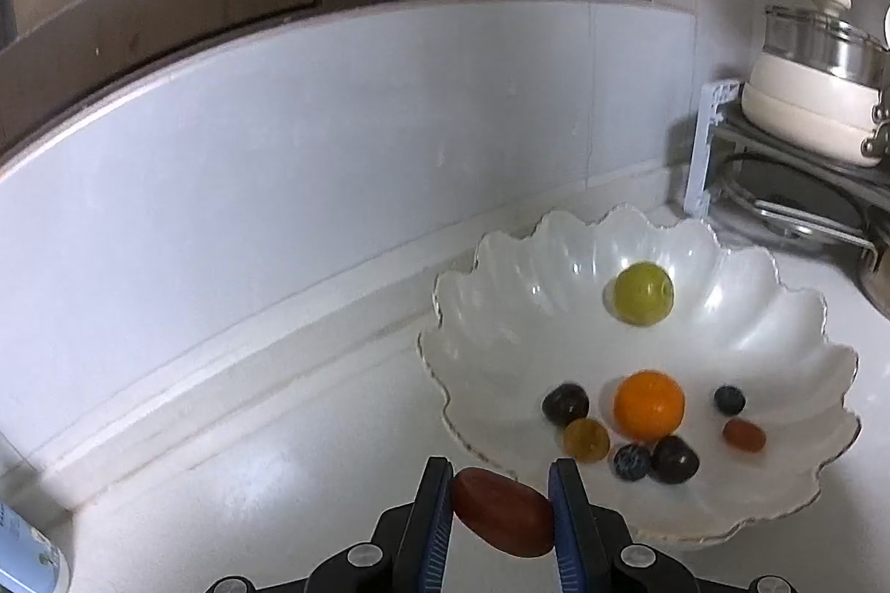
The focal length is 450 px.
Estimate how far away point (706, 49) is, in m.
0.423
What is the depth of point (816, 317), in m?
0.270
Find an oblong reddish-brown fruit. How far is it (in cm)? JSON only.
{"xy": [499, 508], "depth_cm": 11.1}
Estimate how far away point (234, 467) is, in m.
0.278
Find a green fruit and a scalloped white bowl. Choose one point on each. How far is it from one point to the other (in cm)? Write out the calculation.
Green fruit: pixel (643, 292), depth: about 32.4 cm
Scalloped white bowl: pixel (524, 325), depth: about 33.6 cm
Difference in the image plane: about 9.2 cm
Depth difference = 33.6 - 32.4 = 1.2 cm
Distance = sqrt(difference in the image plane^2 + depth difference^2) = sqrt(9.2^2 + 1.2^2) = 9.3 cm
